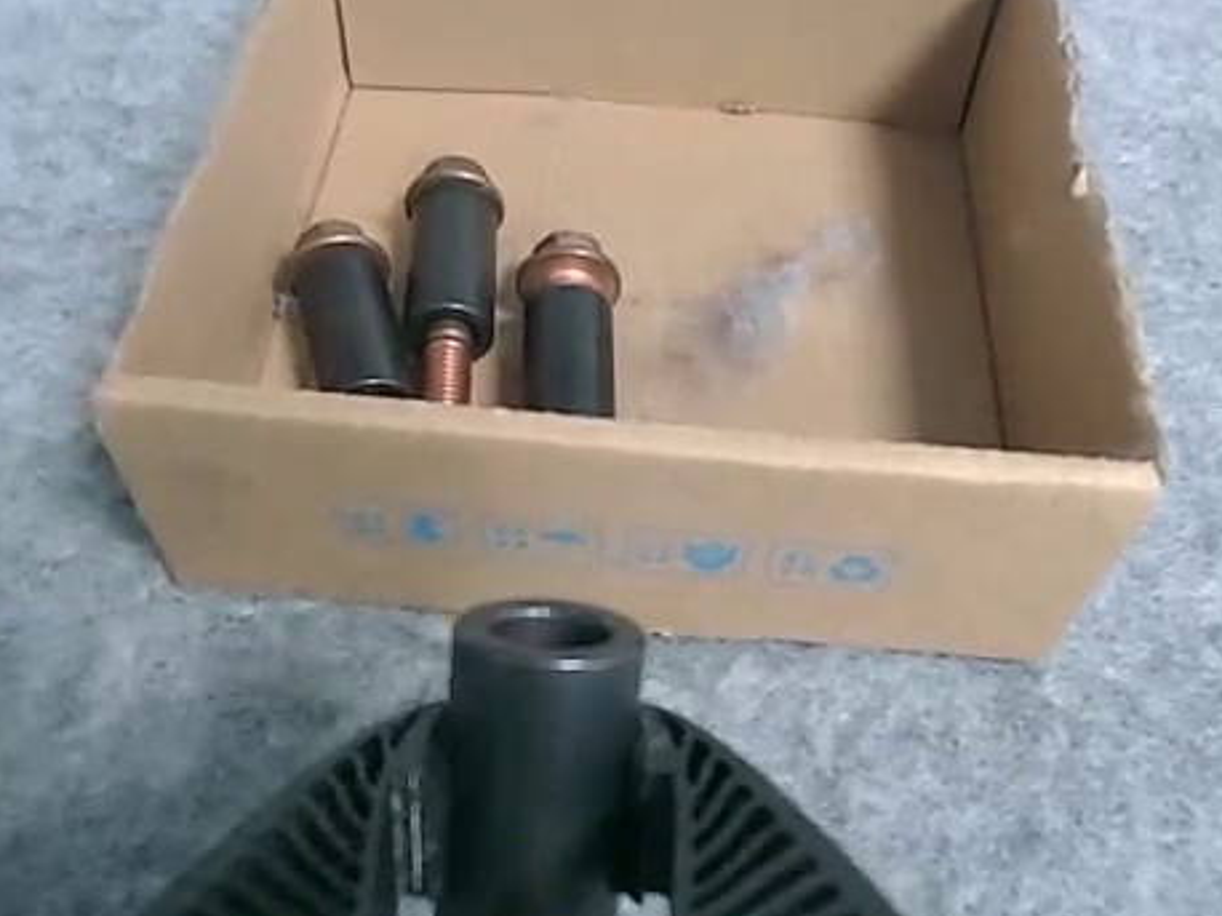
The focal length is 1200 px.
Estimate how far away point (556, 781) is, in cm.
11.4
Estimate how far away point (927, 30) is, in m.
0.271
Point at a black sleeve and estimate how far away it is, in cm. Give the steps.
Position in the image: (532, 869)
Edges: (444, 795), (636, 808)
Size in the image = √((636 − 444)² + (808 − 795)²) = 192 px
True size ≈ 1.9 cm
Depth = focal length × true size / size in the image = 1200 × 1.9 / 192 = 11.9 cm
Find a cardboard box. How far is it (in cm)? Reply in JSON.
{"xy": [598, 543], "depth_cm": 18.5}
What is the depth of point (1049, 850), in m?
0.186
